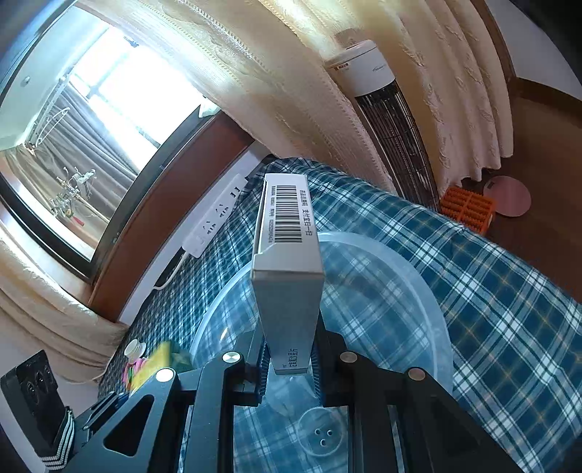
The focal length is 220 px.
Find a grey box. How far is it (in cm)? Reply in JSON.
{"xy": [287, 284], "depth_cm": 5.9}
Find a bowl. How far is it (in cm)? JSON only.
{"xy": [418, 277], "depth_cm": 10.5}
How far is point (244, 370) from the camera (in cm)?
7.4
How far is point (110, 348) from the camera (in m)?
0.553
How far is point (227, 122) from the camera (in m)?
0.422
